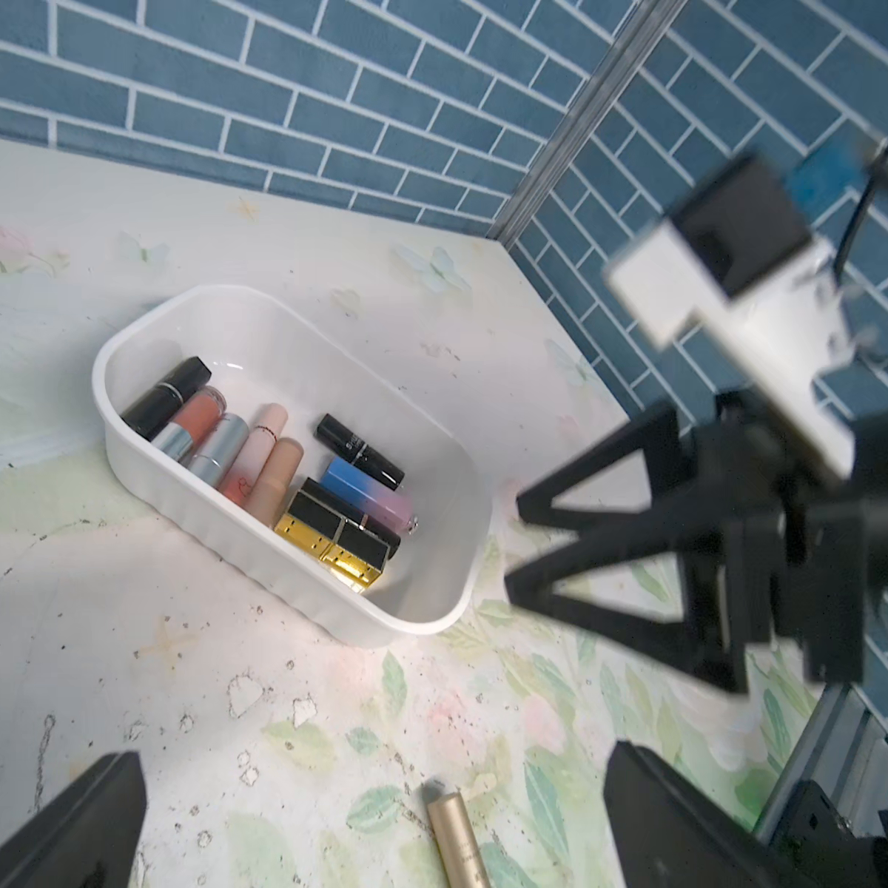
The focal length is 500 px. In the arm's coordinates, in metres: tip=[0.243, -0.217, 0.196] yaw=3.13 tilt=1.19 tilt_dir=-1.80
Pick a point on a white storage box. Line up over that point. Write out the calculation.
White storage box: at (98, 376)
Going straight down, the gripper lands at: (175, 840)
Offset right in the picture ≈ -0.093 m
Offset up in the picture ≈ 0.179 m
Picture right, in the arm's axes = (cos(yaw), sin(yaw)) = (cos(3.13), sin(3.13)) = (-1.000, 0.012)
Picture up, in the arm's axes = (-sin(yaw), cos(yaw)) = (-0.012, -1.000)
Move = offset right × picture right + offset up × picture up = -0.093 × (-1.000, 0.012) + 0.179 × (-0.012, -1.000) = (0.091, -0.180) m
Goal = tip + move = (0.243, -0.217) + (0.091, -0.180) = (0.334, -0.397) m
Length of the move = √(0.091² + (-0.180)²) = 0.202 m
Lined up already (within 0.02 m)? 0.202 ≥ 0.02, so no
